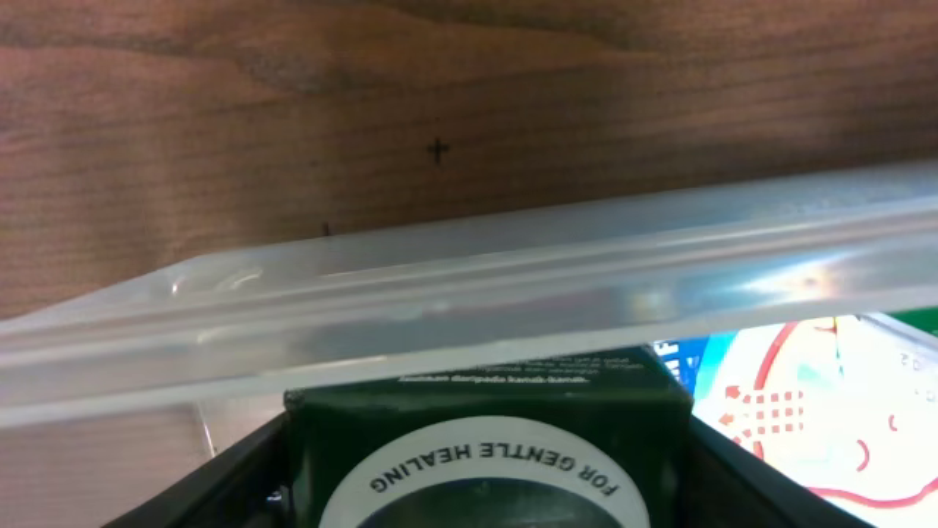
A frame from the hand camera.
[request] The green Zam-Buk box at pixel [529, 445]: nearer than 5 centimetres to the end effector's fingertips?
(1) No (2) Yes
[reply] (2) Yes
